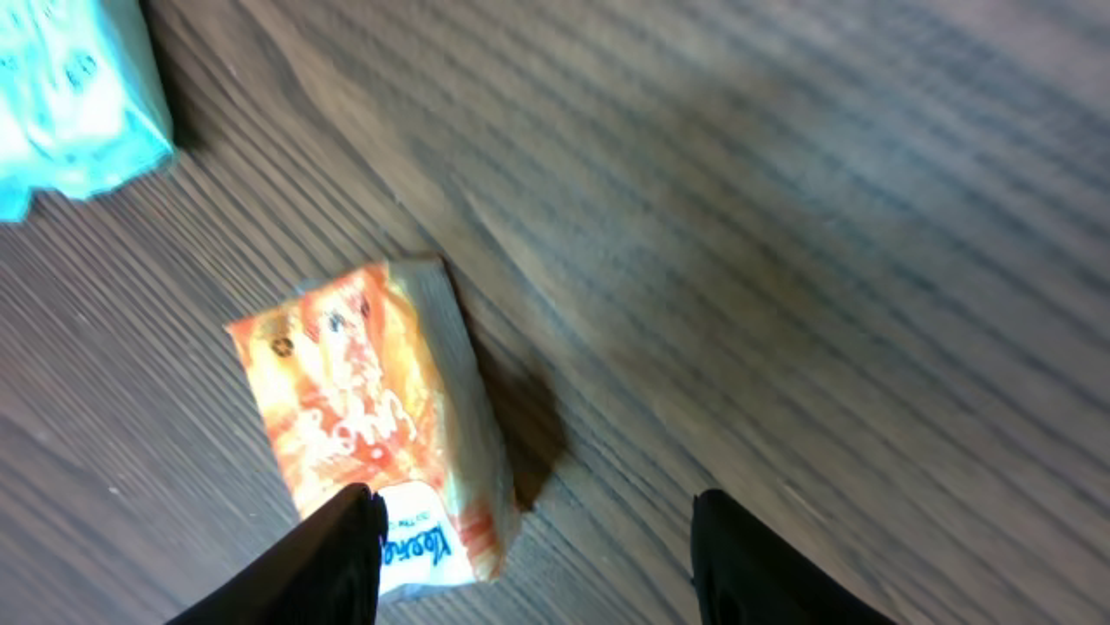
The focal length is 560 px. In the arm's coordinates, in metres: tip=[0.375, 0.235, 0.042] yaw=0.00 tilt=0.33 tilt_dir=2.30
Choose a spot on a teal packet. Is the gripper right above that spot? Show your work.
Teal packet: at (87, 127)
Where the gripper would land: (592, 416)
Error right in the image ≈ -0.127 m
Error up in the image ≈ 0.070 m
Image right, in the arm's axes = (cos(yaw), sin(yaw)) = (cos(0.00), sin(0.00)) = (1.000, 0.000)
Image up, in the arm's axes = (-sin(yaw), cos(yaw)) = (0.000, 1.000)
Move = error right * image right + error up * image up = -0.127 * (1.000, 0.000) + 0.070 * (0.000, 1.000) = (-0.127, 0.070) m
New position = tip + move = (0.375, 0.235) + (-0.127, 0.070) = (0.248, 0.305) m
Length of the move = sqrt((-0.127)^2 + 0.070^2) = 0.145 m
Lined up (within 0.02 m)? 0.145 >= 0.02, so no
